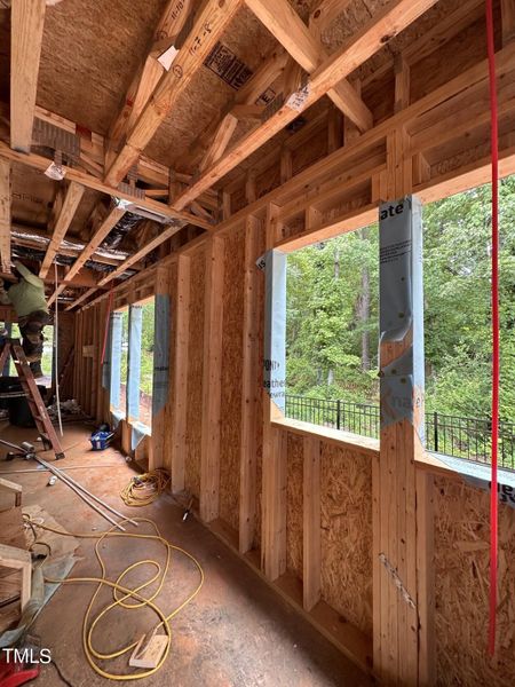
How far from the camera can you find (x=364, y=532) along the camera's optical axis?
1.61 metres

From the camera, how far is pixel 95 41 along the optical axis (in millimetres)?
1464

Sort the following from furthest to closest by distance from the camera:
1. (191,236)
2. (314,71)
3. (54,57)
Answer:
(191,236) > (54,57) > (314,71)

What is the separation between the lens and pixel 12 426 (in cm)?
612

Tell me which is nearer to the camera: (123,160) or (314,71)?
(314,71)

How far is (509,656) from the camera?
3.74 feet

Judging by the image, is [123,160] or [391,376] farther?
[123,160]

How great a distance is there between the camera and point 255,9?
3.32 feet

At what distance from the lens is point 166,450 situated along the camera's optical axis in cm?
361

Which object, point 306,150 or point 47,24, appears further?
point 306,150

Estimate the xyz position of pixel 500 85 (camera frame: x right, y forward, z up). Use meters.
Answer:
(1.04, 1.18, 1.11)

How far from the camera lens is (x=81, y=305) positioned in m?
7.98

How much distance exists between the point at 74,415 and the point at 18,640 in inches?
249

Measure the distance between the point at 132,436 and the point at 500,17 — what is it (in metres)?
5.22

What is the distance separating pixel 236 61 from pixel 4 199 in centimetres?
217

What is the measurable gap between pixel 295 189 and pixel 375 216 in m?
0.66

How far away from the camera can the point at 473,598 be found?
48.5 inches

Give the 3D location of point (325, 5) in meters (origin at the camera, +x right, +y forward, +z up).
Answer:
(0.29, 1.17, 1.43)

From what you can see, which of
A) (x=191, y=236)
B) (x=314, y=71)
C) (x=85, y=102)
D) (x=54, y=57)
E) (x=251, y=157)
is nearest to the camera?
(x=314, y=71)

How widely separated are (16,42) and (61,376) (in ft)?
30.5

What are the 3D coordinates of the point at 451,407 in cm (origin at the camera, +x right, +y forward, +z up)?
(550, 784, -180)

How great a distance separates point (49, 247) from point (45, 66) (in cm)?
211

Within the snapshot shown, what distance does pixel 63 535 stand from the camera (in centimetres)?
250
